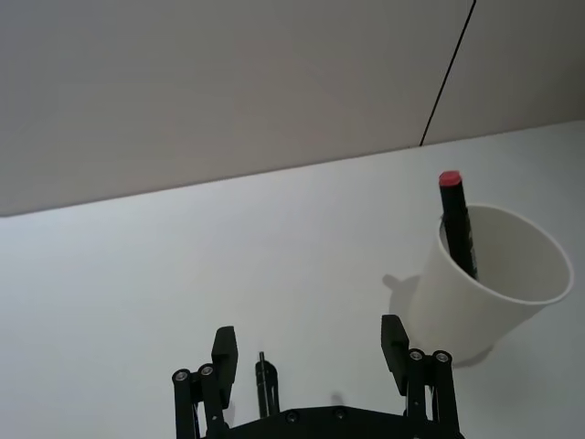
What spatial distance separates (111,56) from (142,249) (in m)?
0.170

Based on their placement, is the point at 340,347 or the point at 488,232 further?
the point at 340,347

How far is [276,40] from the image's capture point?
0.345 meters

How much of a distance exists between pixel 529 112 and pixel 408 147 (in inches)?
9.40

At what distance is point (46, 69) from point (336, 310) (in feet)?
1.028

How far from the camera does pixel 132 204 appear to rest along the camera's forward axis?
1.236ft

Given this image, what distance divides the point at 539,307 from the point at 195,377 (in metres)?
0.197

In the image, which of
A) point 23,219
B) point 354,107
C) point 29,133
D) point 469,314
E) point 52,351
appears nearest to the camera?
point 469,314

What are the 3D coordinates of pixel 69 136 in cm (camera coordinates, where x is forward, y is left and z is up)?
(32.6, 20.6, 7.1)

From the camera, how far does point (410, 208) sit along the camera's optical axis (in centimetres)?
43.2

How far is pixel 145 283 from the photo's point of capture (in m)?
0.315

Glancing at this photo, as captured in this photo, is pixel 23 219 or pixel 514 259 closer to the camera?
pixel 514 259

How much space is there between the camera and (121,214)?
0.364 metres

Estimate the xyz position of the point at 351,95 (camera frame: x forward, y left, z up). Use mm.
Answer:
(424, -68, 140)

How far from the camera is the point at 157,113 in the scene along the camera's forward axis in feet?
1.135

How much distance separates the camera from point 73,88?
302mm

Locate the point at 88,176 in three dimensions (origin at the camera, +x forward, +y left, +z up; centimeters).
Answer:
(35.8, 20.6, 3.7)

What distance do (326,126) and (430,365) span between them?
0.335 m

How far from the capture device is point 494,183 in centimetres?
49.4

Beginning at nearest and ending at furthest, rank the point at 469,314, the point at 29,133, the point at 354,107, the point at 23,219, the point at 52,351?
the point at 469,314 < the point at 52,351 < the point at 29,133 < the point at 23,219 < the point at 354,107

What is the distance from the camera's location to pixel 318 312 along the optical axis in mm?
318

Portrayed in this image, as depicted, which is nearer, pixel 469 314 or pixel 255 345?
pixel 469 314

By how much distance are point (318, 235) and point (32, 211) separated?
0.946 feet
